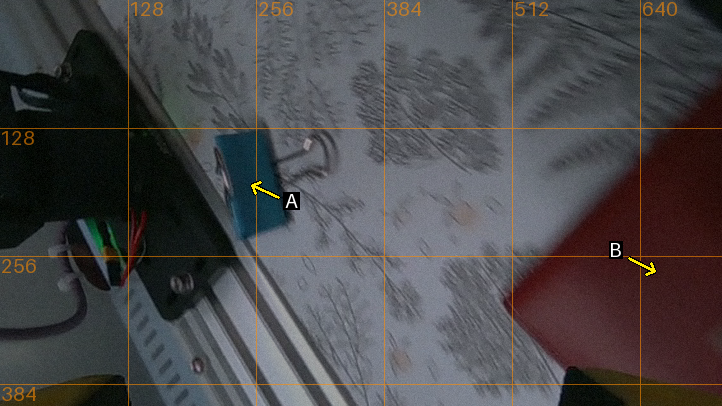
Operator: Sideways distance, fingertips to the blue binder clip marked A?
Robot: Probably 4.3 cm left.
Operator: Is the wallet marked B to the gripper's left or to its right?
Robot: The answer is right.
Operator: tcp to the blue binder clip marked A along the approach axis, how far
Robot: 16.0 cm forward.
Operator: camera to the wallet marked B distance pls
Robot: About 15.1 cm from the camera.
